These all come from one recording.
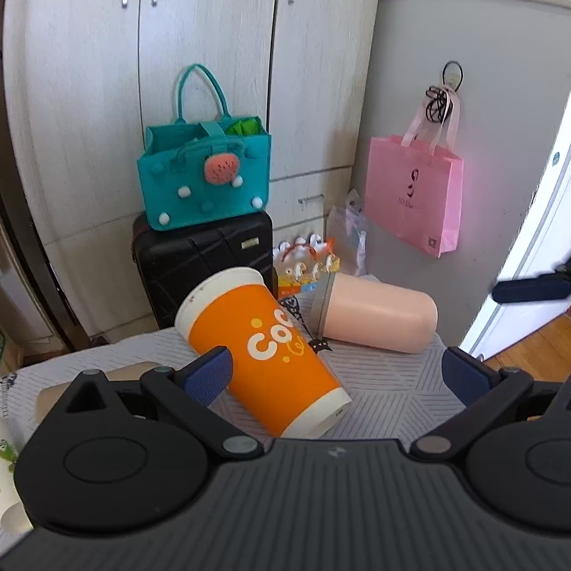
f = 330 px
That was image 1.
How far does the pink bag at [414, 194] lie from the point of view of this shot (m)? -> 0.840 m
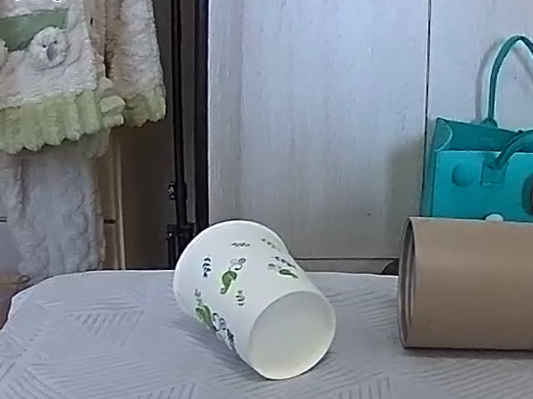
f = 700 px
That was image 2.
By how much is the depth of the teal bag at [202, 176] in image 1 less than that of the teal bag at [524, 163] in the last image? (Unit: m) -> 0.272 m
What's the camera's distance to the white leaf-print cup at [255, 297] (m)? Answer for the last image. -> 0.351 m
